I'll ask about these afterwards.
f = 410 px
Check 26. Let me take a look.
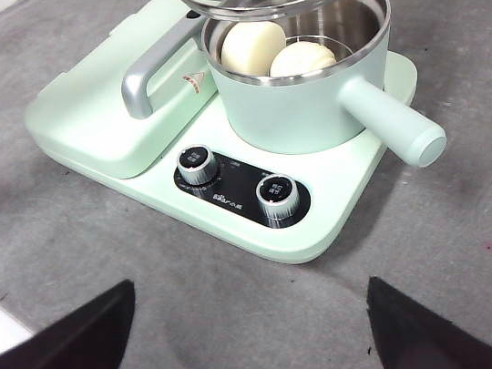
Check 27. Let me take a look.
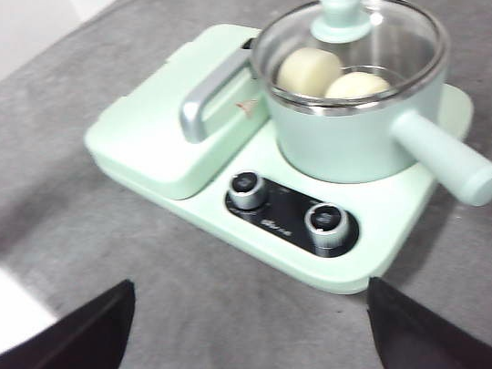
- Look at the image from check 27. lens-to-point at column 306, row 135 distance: 34.4 cm
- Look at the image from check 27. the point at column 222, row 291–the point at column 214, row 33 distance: 33.9 cm
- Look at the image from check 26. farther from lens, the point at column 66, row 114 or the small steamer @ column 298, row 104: The point at column 66, row 114
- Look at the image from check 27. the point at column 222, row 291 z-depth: 39.2 cm
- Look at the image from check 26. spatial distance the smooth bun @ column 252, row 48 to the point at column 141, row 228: 20.9 cm
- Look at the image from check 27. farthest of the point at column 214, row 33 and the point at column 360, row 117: The point at column 214, row 33
